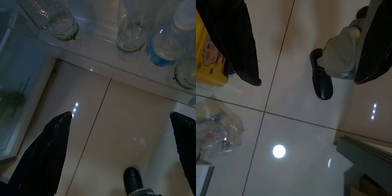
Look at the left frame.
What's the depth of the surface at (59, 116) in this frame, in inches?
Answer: 4.0 in
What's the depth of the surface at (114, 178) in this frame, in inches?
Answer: 25.0 in
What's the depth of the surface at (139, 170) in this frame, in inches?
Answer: 24.6 in
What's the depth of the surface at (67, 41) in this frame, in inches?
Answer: 15.5 in
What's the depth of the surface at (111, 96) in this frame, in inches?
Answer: 25.9 in
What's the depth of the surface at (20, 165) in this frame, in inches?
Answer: 2.8 in
